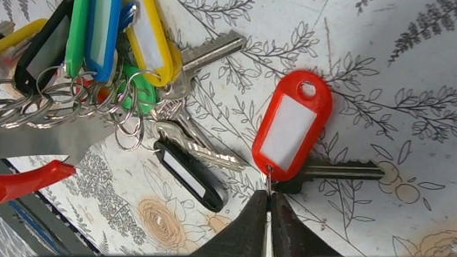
In terms of the image's left and right, which way does the green tag at (77, 33) go to reach the red tag at (299, 108)?
Answer: right
Which side of the image would the yellow tag at (144, 34) move toward on its way to the red tag at (299, 108), the left or the right?
Answer: right
Would the robot find the red tag at (299, 108) too wide for its fingers, which open to 5 cm?
Answer: no
To put the yellow tag at (144, 34) at the red tag at (299, 108), which way in the frame must it move? Answer with up or down.
Answer: down
Picture-wise, does getting the red tag at (299, 108) to the green tag at (77, 33) require moving it down or up?
Answer: up
